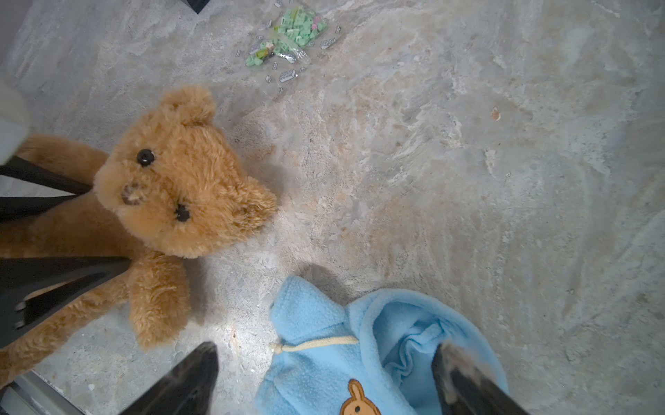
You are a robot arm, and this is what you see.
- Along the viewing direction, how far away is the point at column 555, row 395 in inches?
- Approximately 6.7 inches.
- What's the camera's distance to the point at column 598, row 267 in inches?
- That's 7.0 inches.
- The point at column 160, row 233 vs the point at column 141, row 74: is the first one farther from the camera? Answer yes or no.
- no
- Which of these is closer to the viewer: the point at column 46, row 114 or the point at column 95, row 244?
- The point at column 95, row 244 is nearer.
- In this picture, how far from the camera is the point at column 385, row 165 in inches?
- Its depth is about 9.0 inches.
